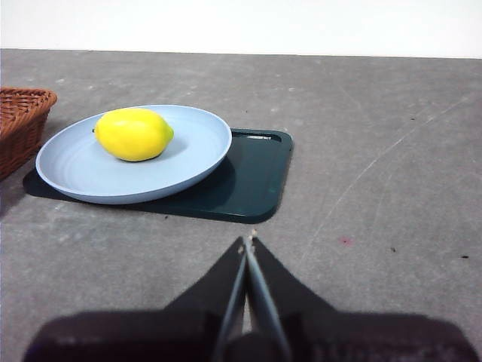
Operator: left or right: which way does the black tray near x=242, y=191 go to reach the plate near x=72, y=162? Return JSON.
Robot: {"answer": "left"}
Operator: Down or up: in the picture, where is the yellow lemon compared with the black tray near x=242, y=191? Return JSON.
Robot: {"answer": "up"}
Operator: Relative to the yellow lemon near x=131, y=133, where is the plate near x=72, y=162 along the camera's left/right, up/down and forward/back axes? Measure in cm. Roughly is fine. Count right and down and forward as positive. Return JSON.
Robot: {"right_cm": -7, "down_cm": 3, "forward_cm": 2}
